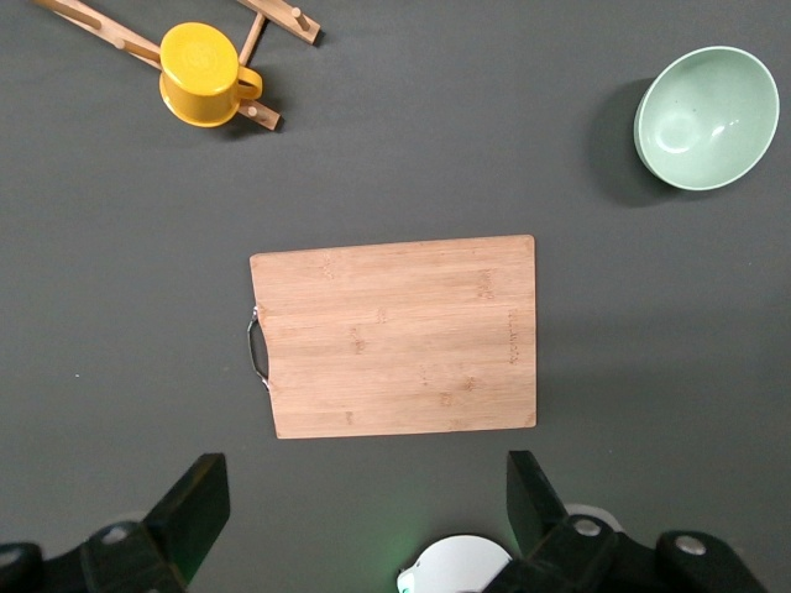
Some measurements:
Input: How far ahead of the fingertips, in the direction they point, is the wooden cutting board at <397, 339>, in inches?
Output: 16.3
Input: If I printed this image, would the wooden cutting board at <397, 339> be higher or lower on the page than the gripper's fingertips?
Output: higher
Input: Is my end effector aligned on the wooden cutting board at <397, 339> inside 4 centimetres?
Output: yes
